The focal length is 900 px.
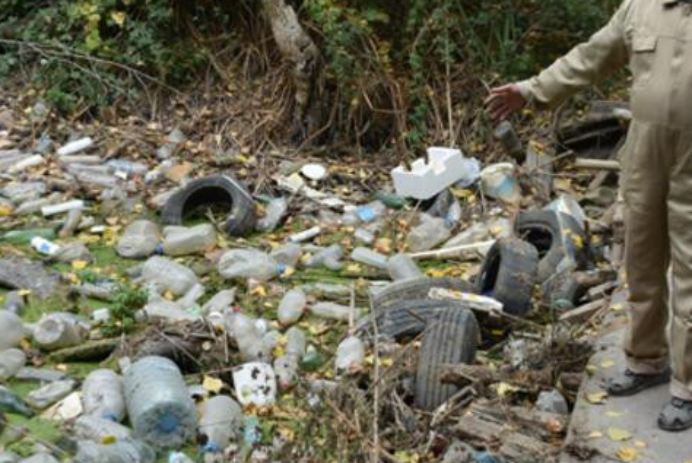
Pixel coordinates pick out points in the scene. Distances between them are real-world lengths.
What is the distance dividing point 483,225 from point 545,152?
1567 mm

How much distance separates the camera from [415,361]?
13.9 feet

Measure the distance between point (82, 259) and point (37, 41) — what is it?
3673 mm

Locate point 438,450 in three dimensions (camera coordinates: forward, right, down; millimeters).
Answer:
(3692, 380, 894)

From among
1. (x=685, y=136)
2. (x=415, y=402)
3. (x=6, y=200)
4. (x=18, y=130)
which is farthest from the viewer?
(x=18, y=130)

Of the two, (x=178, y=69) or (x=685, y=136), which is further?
(x=178, y=69)

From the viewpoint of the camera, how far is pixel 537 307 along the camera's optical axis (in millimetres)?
5061

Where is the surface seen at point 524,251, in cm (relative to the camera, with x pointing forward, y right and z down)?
(499, 100, 11)

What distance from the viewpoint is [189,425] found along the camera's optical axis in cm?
397

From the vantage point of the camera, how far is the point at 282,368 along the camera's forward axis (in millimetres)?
4455

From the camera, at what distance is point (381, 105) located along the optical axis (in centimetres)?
803

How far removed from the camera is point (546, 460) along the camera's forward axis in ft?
10.8

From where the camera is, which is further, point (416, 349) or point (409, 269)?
point (409, 269)

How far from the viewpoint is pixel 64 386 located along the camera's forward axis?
4.31m

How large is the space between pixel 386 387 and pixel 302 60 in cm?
445

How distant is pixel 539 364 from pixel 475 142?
3.91 metres

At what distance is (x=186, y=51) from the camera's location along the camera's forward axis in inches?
341

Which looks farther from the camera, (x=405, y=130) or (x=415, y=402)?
(x=405, y=130)

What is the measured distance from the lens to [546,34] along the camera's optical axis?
8.69 metres

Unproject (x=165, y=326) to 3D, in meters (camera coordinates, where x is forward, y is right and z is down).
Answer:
(4.68, -0.92, 0.48)

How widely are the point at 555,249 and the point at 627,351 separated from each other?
77.4 inches

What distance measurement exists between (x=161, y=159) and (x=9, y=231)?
171cm

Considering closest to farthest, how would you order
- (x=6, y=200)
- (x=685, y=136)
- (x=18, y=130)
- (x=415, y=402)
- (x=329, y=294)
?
(x=685, y=136), (x=415, y=402), (x=329, y=294), (x=6, y=200), (x=18, y=130)
